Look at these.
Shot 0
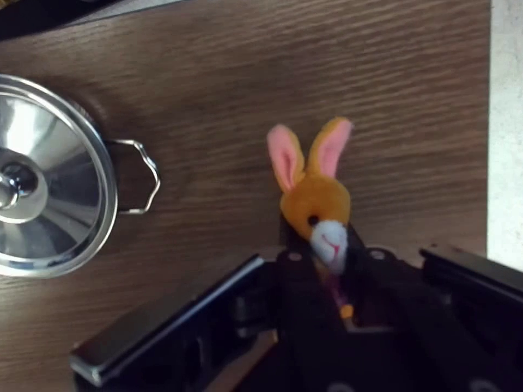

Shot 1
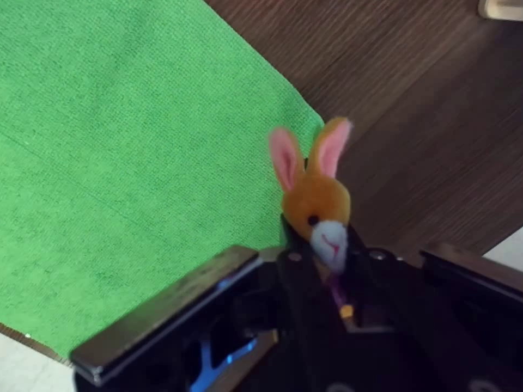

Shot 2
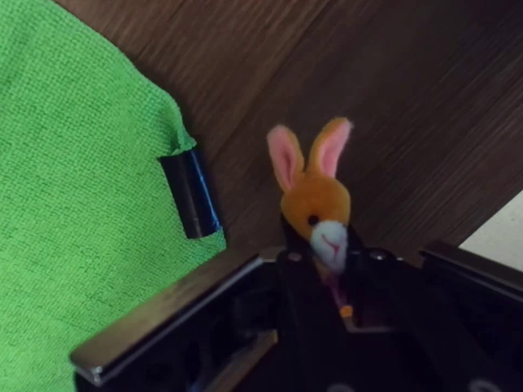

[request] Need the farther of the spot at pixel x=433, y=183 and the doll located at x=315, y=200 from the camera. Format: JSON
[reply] {"value": "spot at pixel x=433, y=183"}
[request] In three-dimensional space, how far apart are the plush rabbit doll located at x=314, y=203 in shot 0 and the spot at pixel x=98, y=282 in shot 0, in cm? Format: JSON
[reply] {"value_cm": 15.2}
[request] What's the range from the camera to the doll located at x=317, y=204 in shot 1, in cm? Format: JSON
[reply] {"value_cm": 15.1}
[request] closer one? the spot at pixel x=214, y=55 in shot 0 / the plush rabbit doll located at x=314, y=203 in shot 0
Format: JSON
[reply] {"value": "plush rabbit doll located at x=314, y=203 in shot 0"}
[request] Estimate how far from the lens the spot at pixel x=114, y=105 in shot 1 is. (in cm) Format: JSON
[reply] {"value_cm": 25.7}
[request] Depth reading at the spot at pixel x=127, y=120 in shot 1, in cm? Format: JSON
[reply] {"value_cm": 26.2}
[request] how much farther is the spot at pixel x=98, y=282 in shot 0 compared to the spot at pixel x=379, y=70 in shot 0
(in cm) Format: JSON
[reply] {"value_cm": 4.4}
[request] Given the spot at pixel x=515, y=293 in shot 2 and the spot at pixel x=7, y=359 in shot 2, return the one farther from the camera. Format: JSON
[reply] {"value": "spot at pixel x=7, y=359 in shot 2"}
